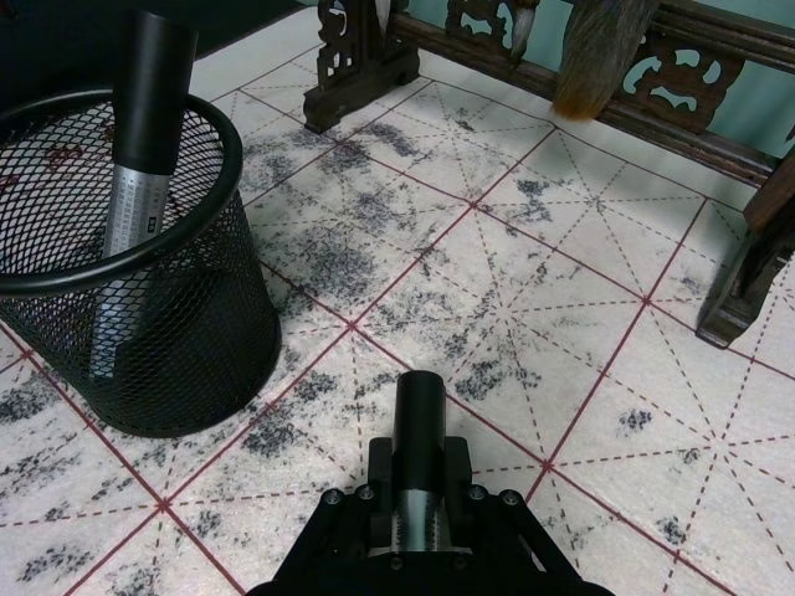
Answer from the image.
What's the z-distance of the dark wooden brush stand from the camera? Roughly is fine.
0.20m
